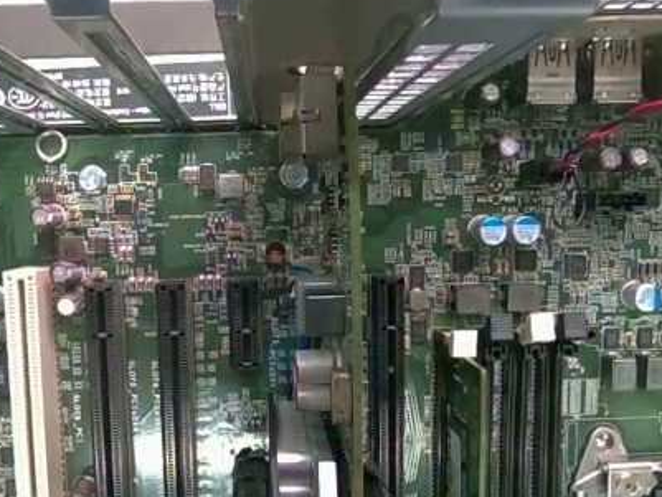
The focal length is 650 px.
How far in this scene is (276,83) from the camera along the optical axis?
0.422 feet

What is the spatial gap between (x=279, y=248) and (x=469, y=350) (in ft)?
0.196

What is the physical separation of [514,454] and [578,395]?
1.04 inches

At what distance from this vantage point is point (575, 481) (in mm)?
203

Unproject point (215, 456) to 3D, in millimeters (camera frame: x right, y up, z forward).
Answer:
(-35, -62, 190)

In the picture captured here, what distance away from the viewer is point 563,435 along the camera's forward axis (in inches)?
7.98

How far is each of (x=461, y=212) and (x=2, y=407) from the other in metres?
0.148

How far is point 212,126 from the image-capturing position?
0.595 feet

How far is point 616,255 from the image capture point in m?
0.201

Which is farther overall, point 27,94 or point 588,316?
point 588,316

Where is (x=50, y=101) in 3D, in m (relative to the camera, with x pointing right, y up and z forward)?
(-0.061, 0.032, 0.138)

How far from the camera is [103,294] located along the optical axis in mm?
178

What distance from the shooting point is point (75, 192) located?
0.599 ft

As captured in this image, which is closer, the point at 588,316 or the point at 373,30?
the point at 373,30

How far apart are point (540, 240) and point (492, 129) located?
0.035 m

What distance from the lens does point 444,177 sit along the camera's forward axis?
0.195 metres

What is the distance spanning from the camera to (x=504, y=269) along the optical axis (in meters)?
0.197

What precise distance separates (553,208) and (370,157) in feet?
0.184

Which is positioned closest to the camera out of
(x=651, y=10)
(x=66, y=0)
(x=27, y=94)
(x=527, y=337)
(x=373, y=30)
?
(x=66, y=0)

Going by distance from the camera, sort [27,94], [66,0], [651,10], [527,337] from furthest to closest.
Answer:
[527,337] → [651,10] → [27,94] → [66,0]

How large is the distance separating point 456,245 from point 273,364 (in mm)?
64

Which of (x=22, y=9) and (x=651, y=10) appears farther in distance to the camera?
(x=651, y=10)

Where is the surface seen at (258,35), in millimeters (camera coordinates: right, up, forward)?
(-11, 32, 97)
